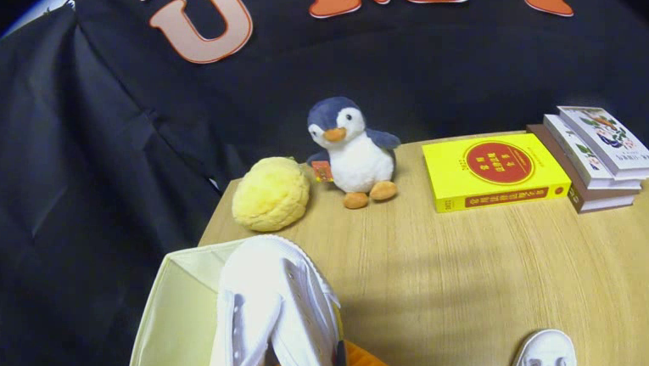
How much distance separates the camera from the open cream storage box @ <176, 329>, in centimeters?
30.9 centimetres

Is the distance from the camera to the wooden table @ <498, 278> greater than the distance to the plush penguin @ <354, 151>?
No

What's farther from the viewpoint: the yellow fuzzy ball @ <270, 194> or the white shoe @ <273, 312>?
The yellow fuzzy ball

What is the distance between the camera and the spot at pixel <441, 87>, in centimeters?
58.8 centimetres

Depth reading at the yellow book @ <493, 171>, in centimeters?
43.0 centimetres

